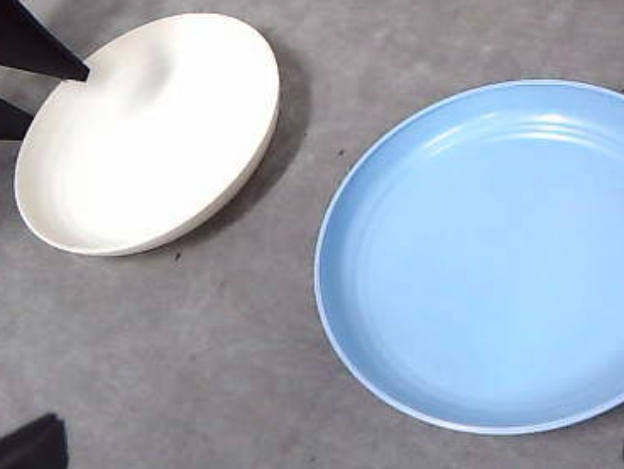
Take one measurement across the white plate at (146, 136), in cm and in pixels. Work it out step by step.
Real size ≈ 19.8 cm
Edge pixels: (39, 237), (263, 36)
Size in pixels = sqrt((263 - 39)^2 + (237 - 36)^2) = 301 px
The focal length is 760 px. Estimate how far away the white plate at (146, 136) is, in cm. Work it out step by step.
Distance = focal length * real size / size in pixels = 760 * 19.8 / 301 = 50.0 cm
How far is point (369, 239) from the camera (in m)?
0.421
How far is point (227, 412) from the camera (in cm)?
41.1
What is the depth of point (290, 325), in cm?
42.5
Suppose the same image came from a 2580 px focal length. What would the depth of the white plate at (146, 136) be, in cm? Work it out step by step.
Distance = focal length * real size / size in pixels = 2580 * 19.8 / 301 = 169.7 cm
